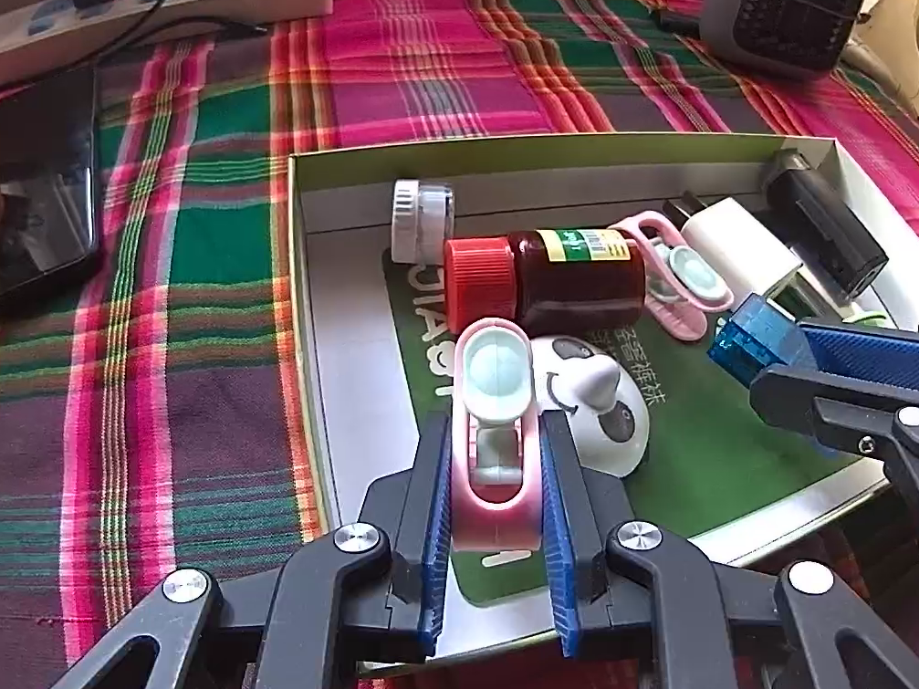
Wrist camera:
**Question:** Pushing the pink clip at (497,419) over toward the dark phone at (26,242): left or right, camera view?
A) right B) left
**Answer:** B

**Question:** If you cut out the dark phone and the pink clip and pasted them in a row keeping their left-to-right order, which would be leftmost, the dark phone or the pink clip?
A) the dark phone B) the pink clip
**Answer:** A

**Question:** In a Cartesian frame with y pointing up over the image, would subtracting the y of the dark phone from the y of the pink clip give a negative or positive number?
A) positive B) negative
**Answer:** B

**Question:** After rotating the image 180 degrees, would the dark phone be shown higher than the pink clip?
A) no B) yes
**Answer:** A

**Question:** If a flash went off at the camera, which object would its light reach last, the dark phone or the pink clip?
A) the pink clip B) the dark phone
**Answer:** B

